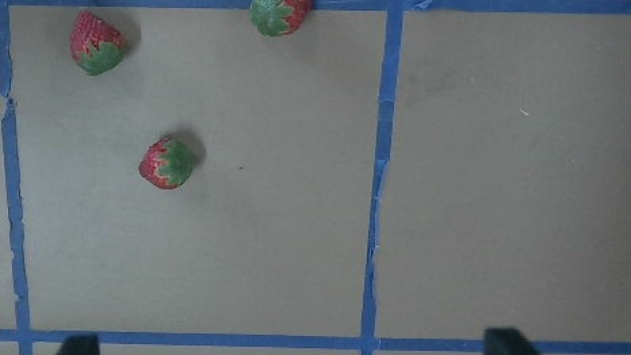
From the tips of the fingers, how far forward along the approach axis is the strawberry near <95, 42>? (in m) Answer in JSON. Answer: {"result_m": 0.210}
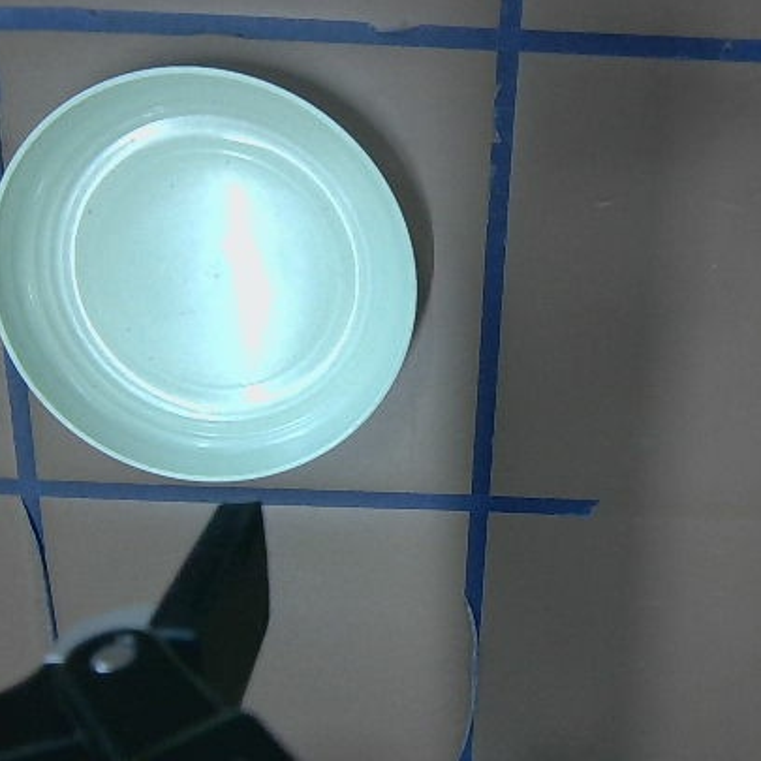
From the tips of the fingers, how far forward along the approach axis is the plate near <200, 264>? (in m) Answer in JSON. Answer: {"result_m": 0.268}
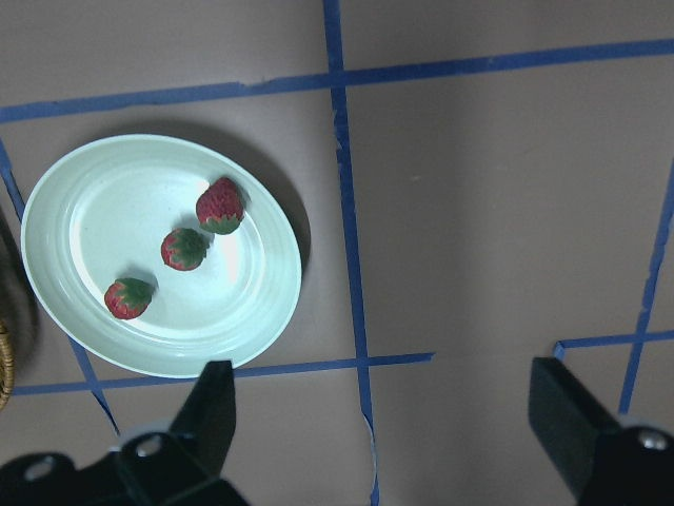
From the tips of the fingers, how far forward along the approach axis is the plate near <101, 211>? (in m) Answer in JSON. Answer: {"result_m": 0.200}
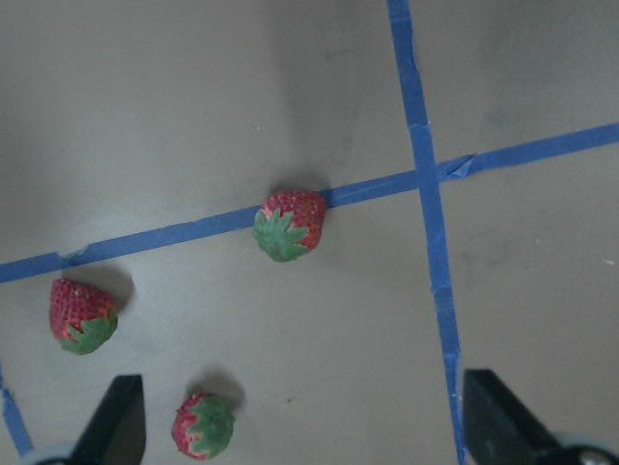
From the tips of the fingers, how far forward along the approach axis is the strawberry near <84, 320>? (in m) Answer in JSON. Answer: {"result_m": 0.081}
